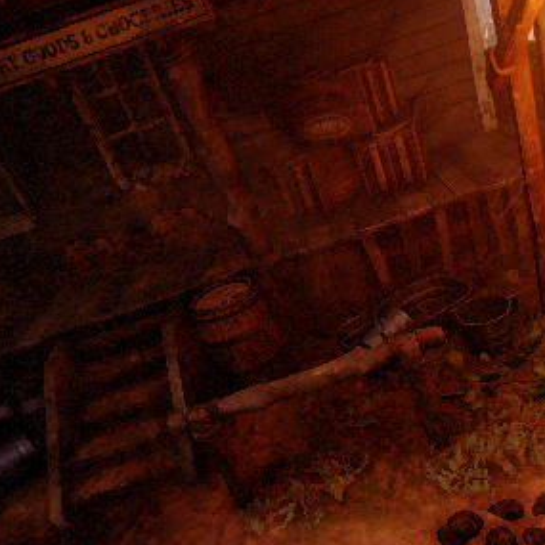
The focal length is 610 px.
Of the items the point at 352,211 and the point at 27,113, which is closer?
the point at 352,211

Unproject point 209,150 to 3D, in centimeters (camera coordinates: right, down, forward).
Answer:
(-50, -103, 589)

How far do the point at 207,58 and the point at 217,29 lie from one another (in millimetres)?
306

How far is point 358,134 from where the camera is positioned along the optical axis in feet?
21.5

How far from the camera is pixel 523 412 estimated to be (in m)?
4.11

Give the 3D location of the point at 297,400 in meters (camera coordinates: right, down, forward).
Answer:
(0.24, 1.19, 5.59)

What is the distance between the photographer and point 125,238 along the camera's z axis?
776cm

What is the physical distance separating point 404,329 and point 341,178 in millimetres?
2162

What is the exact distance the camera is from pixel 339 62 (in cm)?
738

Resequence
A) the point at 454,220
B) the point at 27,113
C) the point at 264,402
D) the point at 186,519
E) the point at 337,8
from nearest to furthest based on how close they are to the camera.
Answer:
1. the point at 264,402
2. the point at 186,519
3. the point at 454,220
4. the point at 337,8
5. the point at 27,113

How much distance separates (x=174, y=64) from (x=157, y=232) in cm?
236

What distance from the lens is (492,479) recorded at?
377 centimetres

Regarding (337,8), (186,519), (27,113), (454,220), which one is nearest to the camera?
(186,519)

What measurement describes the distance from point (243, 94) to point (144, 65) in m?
1.07

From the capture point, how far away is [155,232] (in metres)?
7.56

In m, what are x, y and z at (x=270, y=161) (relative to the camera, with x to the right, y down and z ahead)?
(0.04, -1.27, 7.76)

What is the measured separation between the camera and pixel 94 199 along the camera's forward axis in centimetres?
797

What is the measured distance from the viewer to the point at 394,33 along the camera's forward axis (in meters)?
7.24

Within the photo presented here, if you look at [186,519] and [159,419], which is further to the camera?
[159,419]

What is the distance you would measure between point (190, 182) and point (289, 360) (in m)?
2.83

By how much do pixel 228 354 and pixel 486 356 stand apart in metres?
2.31

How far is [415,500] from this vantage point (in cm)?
388
